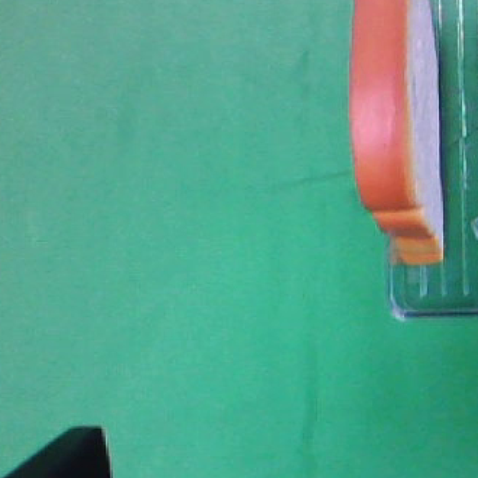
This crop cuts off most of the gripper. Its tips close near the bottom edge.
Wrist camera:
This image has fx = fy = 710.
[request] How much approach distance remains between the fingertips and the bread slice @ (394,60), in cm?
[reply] 16.0 centimeters
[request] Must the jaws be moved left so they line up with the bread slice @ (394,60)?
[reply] Nope
